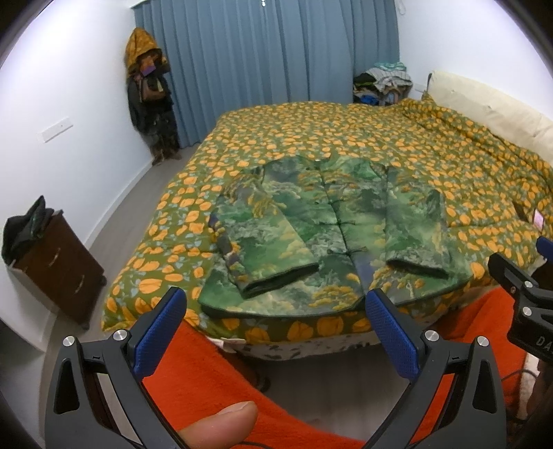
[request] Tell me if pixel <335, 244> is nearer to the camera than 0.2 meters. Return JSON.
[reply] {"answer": false}
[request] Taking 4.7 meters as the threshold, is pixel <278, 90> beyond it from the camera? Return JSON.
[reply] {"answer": false}
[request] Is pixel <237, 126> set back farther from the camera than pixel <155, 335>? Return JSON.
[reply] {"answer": true}
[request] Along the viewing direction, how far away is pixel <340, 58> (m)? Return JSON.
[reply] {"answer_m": 1.79}
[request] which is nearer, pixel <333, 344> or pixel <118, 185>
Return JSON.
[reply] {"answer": "pixel <333, 344>"}
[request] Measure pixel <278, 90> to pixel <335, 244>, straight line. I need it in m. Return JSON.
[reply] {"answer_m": 2.39}
